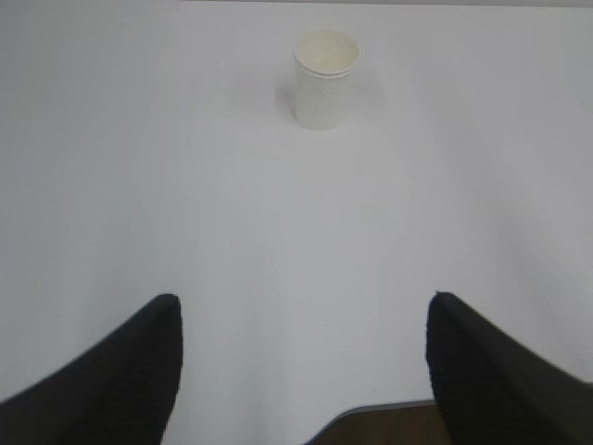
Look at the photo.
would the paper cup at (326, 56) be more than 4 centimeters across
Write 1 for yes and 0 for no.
1
